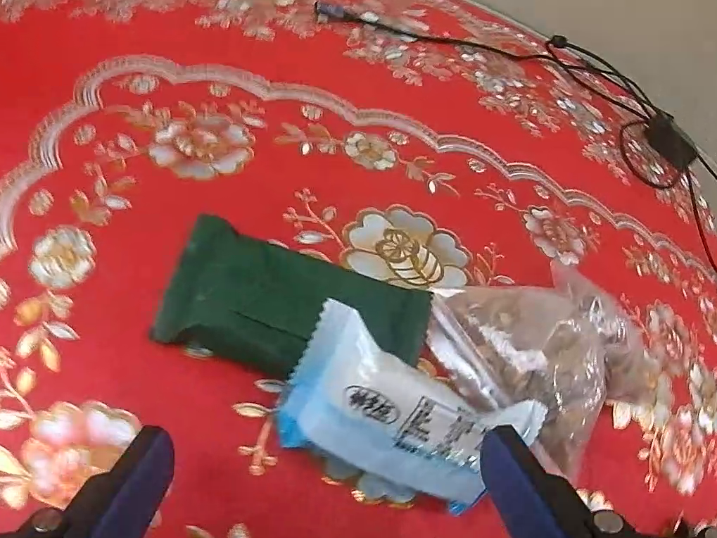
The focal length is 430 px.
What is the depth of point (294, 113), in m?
0.212
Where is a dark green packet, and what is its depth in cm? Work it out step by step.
Location: (248, 298)
Endpoints: (273, 376), (314, 258)
Span in pixels = sqrt((314 - 273)^2 + (376 - 258)^2) = 125 px
True span: about 4.6 cm
Distance = focal length * true span / span in pixels = 430 * 4.6 / 125 = 15.8 cm
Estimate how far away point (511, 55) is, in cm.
33.8
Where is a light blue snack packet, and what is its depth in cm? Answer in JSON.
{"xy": [353, 403], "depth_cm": 12.1}
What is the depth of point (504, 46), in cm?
35.1
